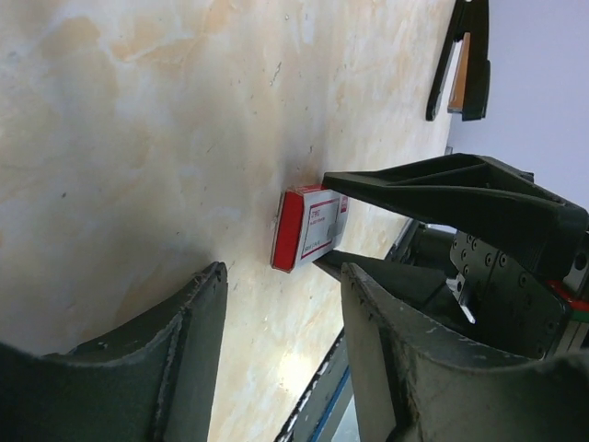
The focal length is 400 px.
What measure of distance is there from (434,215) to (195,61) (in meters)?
0.113

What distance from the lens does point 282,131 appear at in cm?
17.1

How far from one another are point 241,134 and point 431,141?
0.459 meters

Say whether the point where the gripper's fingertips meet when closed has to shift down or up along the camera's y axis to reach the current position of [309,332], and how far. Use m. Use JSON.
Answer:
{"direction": "down", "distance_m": 0.057}

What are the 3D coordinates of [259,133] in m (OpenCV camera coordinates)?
(-0.014, -0.034, 0.156)

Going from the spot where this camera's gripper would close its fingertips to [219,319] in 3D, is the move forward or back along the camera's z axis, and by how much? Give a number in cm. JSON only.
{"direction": "back", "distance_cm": 2.3}

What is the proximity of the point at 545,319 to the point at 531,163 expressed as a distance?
0.692 m

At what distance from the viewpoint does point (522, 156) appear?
2.399ft

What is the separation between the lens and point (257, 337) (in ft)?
0.653

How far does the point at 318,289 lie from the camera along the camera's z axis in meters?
0.268

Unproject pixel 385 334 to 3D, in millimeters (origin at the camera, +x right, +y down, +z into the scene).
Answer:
(19, 24, 85)

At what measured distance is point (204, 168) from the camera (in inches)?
5.13

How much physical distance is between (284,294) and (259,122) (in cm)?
10.1

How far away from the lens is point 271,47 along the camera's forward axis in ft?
0.485

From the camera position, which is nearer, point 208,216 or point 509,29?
point 208,216

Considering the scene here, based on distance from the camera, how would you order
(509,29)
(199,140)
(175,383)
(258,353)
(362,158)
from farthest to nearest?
1. (509,29)
2. (362,158)
3. (258,353)
4. (199,140)
5. (175,383)

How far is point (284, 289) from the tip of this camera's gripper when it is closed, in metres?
0.068

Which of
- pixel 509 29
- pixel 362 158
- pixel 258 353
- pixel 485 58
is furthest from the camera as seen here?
pixel 509 29

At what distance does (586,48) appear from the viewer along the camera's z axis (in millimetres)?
618

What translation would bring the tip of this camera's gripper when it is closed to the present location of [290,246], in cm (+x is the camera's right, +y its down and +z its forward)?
(0.2, -0.7, 3.8)

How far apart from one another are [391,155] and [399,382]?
30.8 cm

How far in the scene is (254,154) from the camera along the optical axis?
0.511ft

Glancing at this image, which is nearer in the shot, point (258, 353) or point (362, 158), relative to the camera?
point (258, 353)

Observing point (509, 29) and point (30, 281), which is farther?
point (509, 29)

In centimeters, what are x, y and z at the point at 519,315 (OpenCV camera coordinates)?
(8.9, 3.7, 15.9)

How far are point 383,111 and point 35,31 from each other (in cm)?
26.1

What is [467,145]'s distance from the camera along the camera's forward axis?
76.8 centimetres
